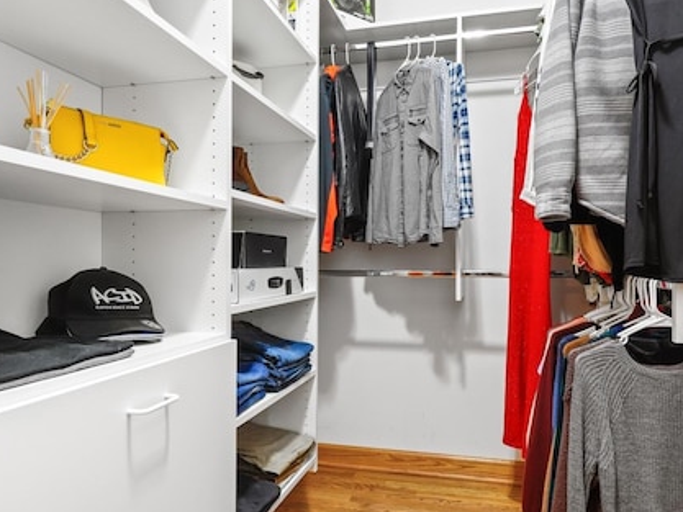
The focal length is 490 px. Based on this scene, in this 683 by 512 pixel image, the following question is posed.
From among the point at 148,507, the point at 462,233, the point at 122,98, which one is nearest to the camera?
the point at 148,507

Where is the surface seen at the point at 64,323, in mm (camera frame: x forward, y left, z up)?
(1036, 560, -137)

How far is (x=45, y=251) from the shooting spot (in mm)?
1113

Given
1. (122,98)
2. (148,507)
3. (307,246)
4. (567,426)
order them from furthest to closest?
(307,246)
(122,98)
(567,426)
(148,507)

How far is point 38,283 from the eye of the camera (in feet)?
3.62

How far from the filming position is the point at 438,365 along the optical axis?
85.8 inches

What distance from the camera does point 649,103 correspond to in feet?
2.44

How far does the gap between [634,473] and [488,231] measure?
1.28 meters

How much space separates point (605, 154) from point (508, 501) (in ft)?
4.95

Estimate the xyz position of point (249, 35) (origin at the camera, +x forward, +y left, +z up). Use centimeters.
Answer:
(157, 28, 69)

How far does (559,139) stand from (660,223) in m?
0.23

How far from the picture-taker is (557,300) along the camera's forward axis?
6.66 ft

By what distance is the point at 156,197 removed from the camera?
39.0 inches

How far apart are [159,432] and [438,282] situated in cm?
152

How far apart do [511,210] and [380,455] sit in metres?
1.23

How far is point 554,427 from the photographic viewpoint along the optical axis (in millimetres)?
1192

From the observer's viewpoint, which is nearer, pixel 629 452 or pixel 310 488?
pixel 629 452

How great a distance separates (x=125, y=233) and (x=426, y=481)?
156 cm

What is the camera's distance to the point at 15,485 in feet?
2.03

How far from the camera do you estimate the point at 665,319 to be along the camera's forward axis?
3.47ft

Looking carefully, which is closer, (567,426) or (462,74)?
(567,426)

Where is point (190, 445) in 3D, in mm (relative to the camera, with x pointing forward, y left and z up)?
(978, 292, -372)
